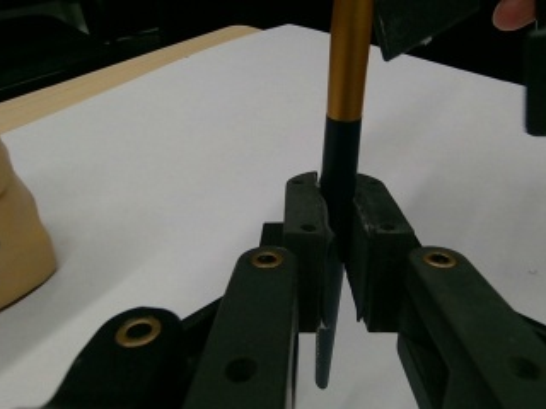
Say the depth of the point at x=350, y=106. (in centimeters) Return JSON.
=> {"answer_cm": 8}
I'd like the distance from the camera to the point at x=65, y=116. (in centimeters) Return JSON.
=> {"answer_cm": 33}
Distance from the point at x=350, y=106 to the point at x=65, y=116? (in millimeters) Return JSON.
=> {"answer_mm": 326}
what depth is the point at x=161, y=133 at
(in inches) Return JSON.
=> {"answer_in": 12}
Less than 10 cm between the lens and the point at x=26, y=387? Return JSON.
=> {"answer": false}
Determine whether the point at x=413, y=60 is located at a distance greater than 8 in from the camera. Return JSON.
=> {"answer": true}
